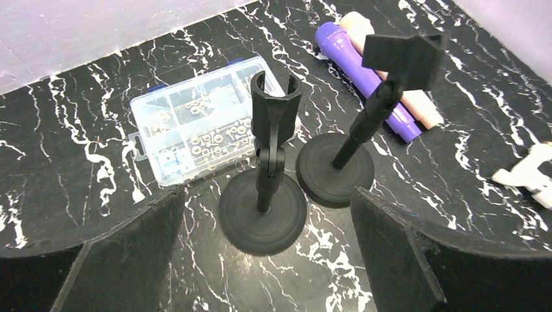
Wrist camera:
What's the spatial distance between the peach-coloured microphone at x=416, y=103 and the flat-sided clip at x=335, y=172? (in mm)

Around 175 millimeters.

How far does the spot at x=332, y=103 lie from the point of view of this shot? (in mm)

Depth: 448 millimeters.

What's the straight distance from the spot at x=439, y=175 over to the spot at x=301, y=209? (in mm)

I get 212 millimeters.

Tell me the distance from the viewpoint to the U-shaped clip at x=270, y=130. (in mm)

It's 199 millimeters away.

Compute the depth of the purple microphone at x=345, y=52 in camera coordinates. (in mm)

443 millimeters.

